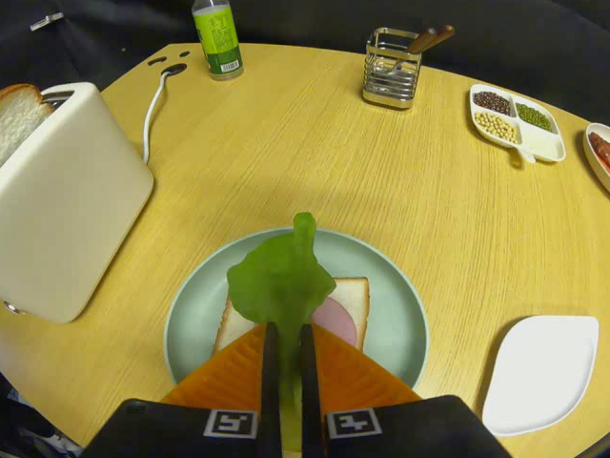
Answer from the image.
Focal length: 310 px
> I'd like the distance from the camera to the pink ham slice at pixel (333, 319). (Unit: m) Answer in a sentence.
Along the camera's viewing axis, the pink ham slice at pixel (333, 319) is 0.233 metres out.
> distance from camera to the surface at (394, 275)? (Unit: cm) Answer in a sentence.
The surface at (394, 275) sits 25.1 centimetres from the camera.
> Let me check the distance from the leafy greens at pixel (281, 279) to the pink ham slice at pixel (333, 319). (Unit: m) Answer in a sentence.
Between the leafy greens at pixel (281, 279) and the pink ham slice at pixel (333, 319), the distance is 0.087 metres.
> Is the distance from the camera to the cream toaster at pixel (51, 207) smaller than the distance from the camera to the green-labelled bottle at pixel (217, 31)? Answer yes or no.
Yes.
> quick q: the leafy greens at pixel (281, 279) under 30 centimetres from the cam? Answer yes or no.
Yes.
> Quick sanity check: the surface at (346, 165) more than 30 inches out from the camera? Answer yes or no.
No.
